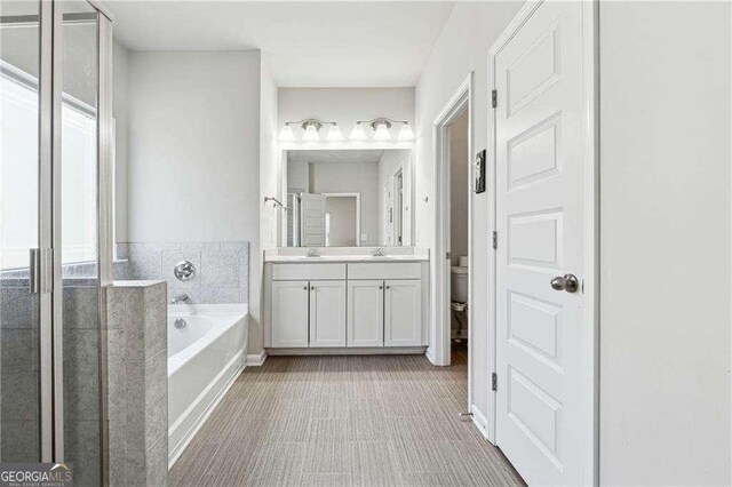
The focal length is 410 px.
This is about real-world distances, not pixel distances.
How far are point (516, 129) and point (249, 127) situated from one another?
7.42 ft

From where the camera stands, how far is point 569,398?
1.34m

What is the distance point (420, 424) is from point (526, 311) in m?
0.99

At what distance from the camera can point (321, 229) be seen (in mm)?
4062

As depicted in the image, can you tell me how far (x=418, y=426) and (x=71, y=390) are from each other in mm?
1595

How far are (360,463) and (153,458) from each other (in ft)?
2.80

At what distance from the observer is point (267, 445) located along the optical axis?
2008mm

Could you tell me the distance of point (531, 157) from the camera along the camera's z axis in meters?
1.59

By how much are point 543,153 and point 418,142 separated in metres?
2.57

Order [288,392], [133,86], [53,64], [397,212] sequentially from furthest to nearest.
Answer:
[397,212] → [133,86] → [288,392] → [53,64]

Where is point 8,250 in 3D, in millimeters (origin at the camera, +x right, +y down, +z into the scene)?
(-1021, 21, 1170)

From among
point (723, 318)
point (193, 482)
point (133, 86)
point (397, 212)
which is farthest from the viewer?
point (397, 212)

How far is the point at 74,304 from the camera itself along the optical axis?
1.36 m

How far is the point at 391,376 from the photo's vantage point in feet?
9.95

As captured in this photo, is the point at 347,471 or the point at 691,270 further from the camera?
the point at 347,471

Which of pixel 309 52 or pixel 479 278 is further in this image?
pixel 309 52

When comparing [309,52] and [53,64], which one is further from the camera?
[309,52]

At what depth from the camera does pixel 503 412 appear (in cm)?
187

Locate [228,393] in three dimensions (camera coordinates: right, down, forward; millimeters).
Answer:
(-905, 988, 2689)

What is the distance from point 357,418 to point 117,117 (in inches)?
112

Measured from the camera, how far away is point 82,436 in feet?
4.60

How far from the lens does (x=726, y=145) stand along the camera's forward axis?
0.79 meters

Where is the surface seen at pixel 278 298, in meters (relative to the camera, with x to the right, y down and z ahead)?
(-0.74, 0.47, 3.45)
